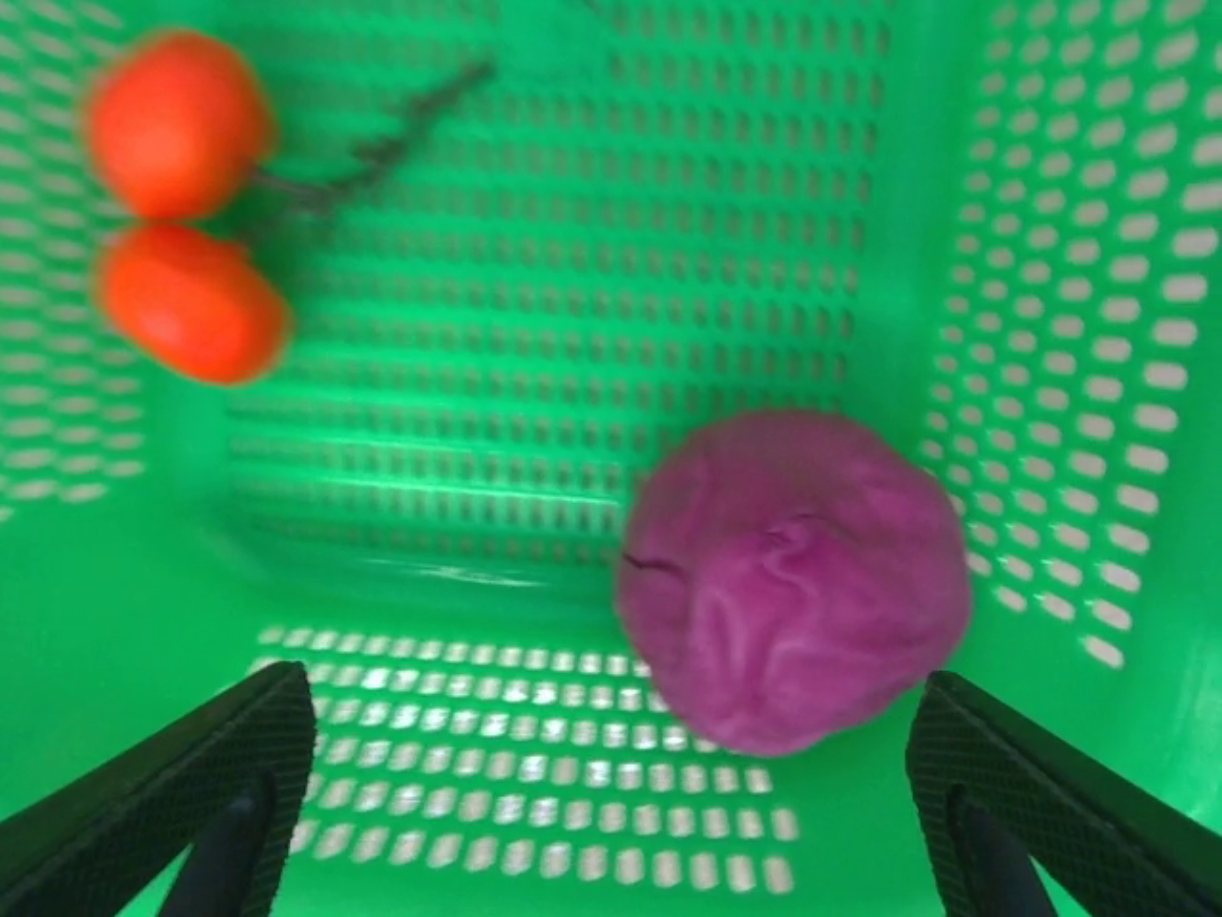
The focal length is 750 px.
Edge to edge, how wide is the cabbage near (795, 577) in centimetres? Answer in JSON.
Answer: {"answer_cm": 7.3}
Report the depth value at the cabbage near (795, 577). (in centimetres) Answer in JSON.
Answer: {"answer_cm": 14.3}
